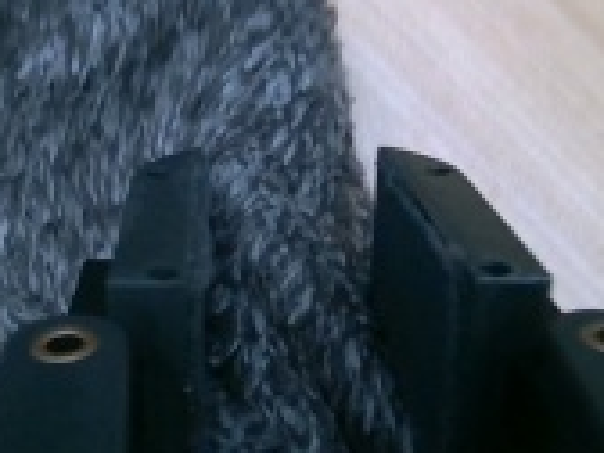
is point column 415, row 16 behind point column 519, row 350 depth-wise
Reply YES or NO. YES
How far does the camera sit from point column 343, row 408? 9.7 cm
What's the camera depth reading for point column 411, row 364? 8.9 cm
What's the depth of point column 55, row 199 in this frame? 11.7 cm
